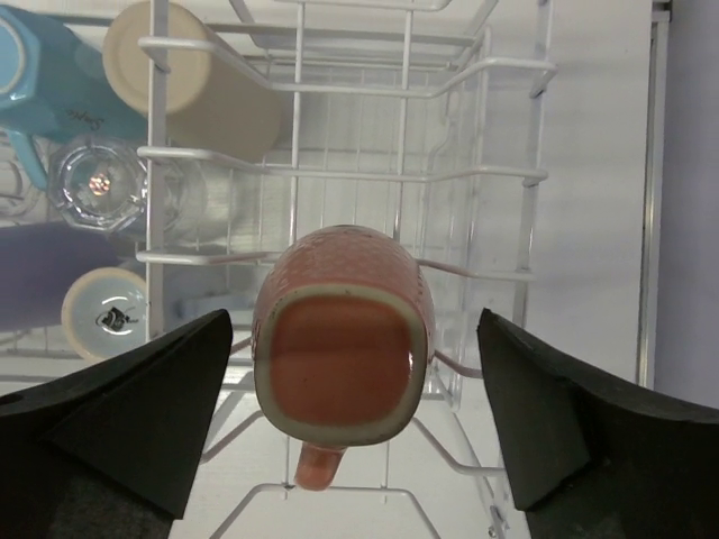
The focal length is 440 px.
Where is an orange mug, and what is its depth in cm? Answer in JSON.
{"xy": [343, 343], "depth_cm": 11.2}
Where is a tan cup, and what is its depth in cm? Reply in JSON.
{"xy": [197, 84], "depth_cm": 23.7}
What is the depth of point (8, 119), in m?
0.264
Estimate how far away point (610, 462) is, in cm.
6.8
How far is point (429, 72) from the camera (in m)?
0.401
